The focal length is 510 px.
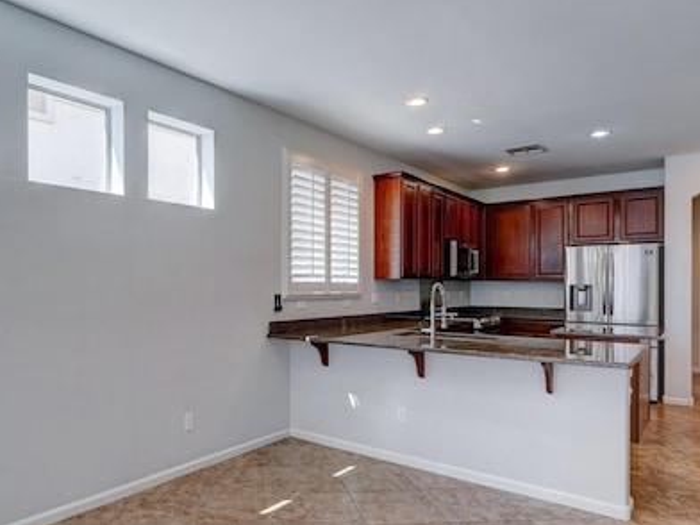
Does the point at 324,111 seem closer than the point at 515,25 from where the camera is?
No

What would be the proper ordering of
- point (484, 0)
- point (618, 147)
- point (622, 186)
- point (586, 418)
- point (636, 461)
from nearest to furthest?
point (484, 0), point (586, 418), point (636, 461), point (618, 147), point (622, 186)

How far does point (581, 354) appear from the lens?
3.17m

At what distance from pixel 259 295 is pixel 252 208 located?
0.69 metres

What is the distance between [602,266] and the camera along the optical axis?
21.3ft

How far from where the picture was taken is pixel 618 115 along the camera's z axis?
472 cm

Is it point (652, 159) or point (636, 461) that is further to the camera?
point (652, 159)

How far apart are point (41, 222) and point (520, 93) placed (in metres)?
3.42

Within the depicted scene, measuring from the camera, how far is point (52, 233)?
2632mm

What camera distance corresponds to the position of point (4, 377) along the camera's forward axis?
2.39 m

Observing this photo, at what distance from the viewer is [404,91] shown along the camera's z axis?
393 cm

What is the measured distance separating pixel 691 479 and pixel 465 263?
3386mm

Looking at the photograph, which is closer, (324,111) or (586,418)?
(586,418)

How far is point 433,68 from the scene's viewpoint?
3.54 m

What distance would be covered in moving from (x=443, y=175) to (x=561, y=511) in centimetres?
466

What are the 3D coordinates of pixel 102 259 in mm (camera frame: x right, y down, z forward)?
(-1479, -17, 2884)

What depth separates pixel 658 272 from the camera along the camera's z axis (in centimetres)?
628

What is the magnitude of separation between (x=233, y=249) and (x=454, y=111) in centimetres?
213

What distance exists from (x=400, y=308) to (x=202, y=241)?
3024 millimetres

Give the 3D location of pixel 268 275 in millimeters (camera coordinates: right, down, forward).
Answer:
(-676, 112, 4124)

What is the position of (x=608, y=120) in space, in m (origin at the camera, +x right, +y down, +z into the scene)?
(2.15, -1.20, 4.85)

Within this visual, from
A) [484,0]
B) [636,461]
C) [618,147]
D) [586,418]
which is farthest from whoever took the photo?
[618,147]

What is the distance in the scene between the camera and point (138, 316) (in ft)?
10.1
